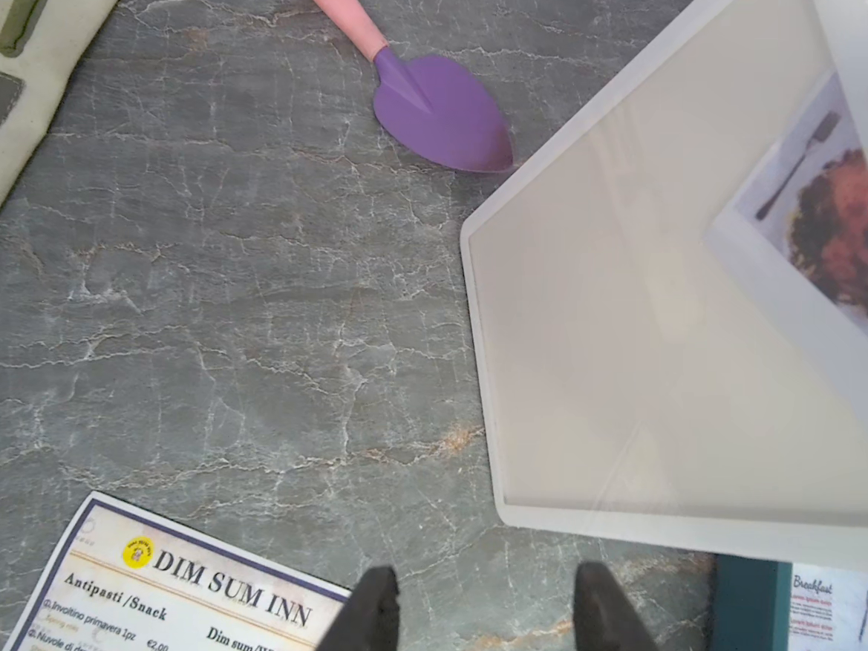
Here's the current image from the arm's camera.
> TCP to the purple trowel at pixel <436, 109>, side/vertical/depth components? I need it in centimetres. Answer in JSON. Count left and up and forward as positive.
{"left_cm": 2.5, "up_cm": 5.0, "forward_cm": 29.1}
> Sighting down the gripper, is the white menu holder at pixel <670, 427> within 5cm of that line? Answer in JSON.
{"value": false}
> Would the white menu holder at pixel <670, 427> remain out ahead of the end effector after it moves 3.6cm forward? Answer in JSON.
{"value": true}
